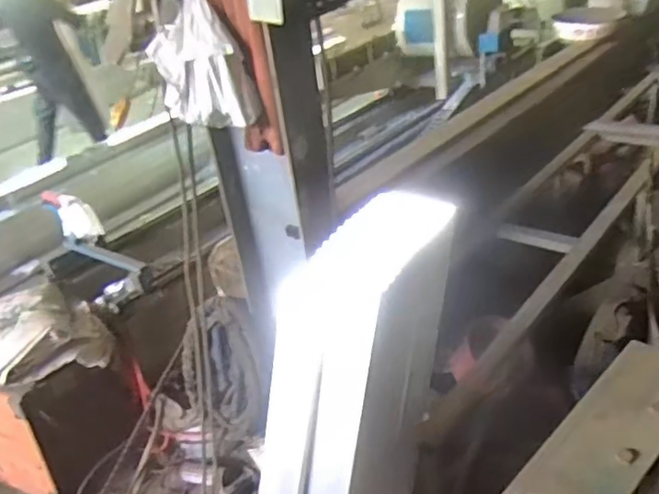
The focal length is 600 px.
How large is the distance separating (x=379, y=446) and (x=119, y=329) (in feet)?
3.792

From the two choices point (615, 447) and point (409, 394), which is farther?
point (409, 394)

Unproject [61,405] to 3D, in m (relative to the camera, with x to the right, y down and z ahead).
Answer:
(-0.737, 0.436, 1.648)

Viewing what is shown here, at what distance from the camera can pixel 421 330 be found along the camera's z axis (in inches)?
40.27

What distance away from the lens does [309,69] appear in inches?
44.93

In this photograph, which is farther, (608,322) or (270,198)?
(608,322)

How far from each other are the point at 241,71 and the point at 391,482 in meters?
0.795

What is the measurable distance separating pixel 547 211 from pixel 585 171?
0.226 metres

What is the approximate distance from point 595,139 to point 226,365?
5.228ft

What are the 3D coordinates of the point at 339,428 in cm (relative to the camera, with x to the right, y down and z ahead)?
(1.6, 28.2, 92.2)

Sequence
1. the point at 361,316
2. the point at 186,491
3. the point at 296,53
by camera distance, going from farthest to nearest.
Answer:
the point at 186,491 > the point at 296,53 > the point at 361,316

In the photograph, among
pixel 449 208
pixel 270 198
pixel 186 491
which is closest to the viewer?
pixel 449 208

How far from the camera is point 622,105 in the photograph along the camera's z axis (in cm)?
243.4

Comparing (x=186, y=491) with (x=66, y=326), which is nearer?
(x=66, y=326)

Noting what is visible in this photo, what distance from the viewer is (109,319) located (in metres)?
1.840

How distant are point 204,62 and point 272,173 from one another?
0.956 ft

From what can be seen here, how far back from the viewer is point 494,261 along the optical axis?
68.85 inches

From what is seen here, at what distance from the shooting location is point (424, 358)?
3.538 feet

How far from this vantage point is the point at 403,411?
1046mm

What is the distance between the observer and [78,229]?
6.440 feet

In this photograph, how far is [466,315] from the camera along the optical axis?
1783mm

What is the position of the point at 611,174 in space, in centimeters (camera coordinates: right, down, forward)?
(109.4, -27.8, 234.1)

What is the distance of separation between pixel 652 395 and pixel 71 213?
1.694 metres
